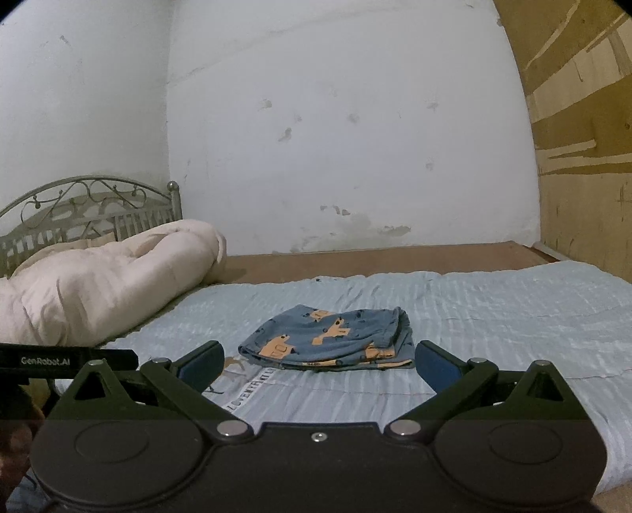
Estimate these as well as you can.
Query: which one is more distant the metal headboard at x=79, y=205 or the surface at x=141, y=173
Result: The surface at x=141, y=173
Query: Between the metal headboard at x=79, y=205 and the surface at x=228, y=210, what's the distance? (Unit: metres)
Result: 0.95 m
Query: Distance from camera to the surface at x=302, y=247 minus distance to the surface at x=505, y=223: what is it? (Unit: metres)
Result: 0.43 m
Query: Which is nearest the camera out of the surface at x=163, y=57 and the surface at x=486, y=422?
Result: The surface at x=486, y=422
Query: Please tell me the depth of the surface at x=550, y=159 as seen from the camera. (Unit: metres)
Result: 0.98 m
